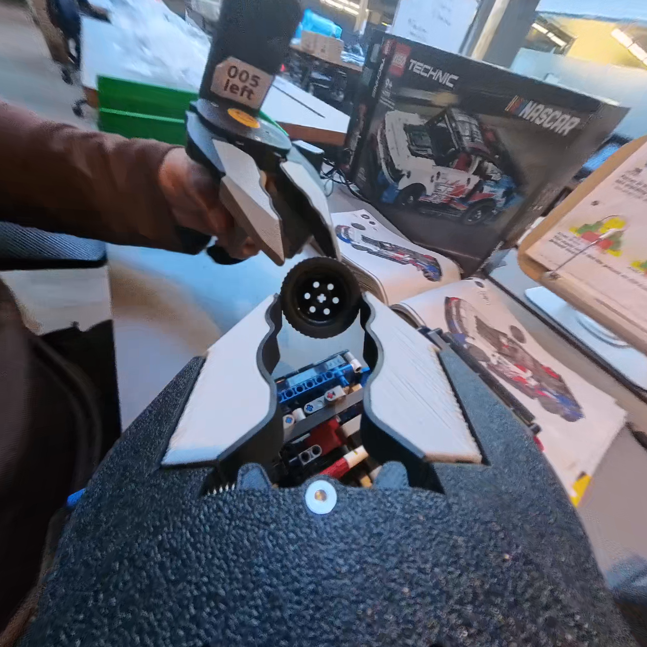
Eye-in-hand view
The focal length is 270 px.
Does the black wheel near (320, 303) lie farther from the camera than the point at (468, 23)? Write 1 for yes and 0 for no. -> 0
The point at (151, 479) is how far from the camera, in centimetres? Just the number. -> 5.8
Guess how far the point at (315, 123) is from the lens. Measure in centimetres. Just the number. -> 75.8
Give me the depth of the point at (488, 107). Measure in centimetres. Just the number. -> 38.3
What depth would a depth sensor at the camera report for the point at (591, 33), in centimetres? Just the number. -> 418.5
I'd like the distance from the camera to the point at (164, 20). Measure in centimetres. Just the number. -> 65.7
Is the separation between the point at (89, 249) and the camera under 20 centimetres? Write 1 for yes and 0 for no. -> 0
